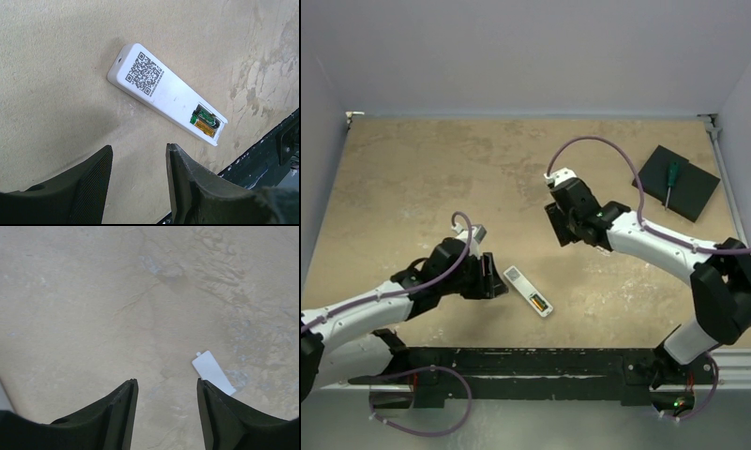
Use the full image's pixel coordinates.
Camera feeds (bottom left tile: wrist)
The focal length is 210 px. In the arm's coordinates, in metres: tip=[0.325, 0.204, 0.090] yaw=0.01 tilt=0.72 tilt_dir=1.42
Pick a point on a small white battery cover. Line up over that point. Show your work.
Small white battery cover: at (212, 372)
Where the gripper would land: (158, 359)
Gap right in the image ≈ 0.062 m
Gap up in the image ≈ -0.016 m
Image right, in the arm's axes = (cos(yaw), sin(yaw)) = (cos(0.01), sin(0.01)) = (1.000, 0.010)
Image up, in the arm's axes = (-sin(yaw), cos(yaw)) = (-0.010, 1.000)
Move = gap right × image right + gap up × image up = 0.062 × (1.000, 0.010) + (-0.016) × (-0.010, 1.000) = (0.062, -0.015) m
New position = tip + move = (0.325, 0.204) + (0.062, -0.015) = (0.387, 0.189) m
Length of the move = √(0.062² + (-0.015)²) = 0.064 m
Already lined up (within 0.02 m)? 0.064 ≥ 0.02, so no
